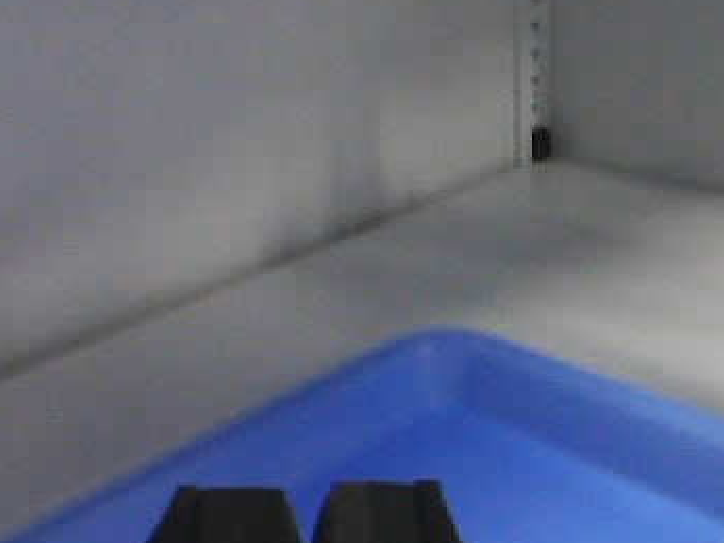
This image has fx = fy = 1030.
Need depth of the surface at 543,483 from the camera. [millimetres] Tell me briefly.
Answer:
Roughly 417 mm from the viewpoint.
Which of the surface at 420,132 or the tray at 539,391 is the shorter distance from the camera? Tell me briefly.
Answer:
The tray at 539,391.
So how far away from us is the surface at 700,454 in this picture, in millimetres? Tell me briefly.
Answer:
Estimated at 391 mm.
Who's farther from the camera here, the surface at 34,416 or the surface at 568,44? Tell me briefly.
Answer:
The surface at 568,44 is the more distant one.
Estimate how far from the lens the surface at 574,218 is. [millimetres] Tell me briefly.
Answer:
About 676 mm.
